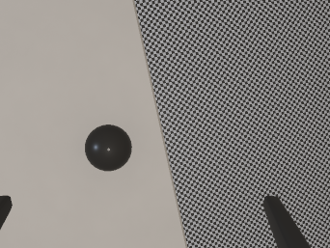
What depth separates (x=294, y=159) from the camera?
1.23 metres

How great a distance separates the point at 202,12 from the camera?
3.845 ft

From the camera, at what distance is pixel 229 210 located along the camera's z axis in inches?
46.83

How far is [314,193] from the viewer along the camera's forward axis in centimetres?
123.9

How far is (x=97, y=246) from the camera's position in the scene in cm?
32.6
